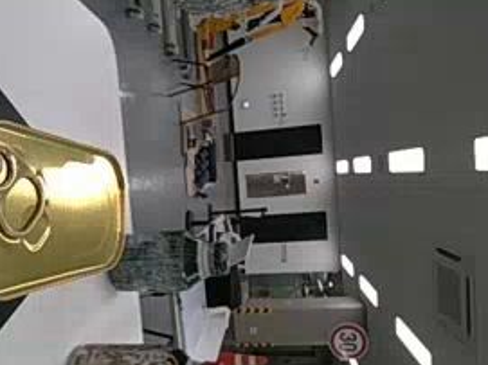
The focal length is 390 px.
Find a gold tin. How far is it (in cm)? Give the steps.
Pixel: (63, 171)
Opposite edges: (40, 132), (40, 288)
Apparent size = 288 - 132 = 156 px
True size ~ 5.6 cm
Depth = focal length * true size / apparent size = 390 * 5.6 / 156 = 14.0 cm
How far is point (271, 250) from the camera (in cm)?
835.0
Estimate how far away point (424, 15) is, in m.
4.030
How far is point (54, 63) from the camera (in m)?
0.347
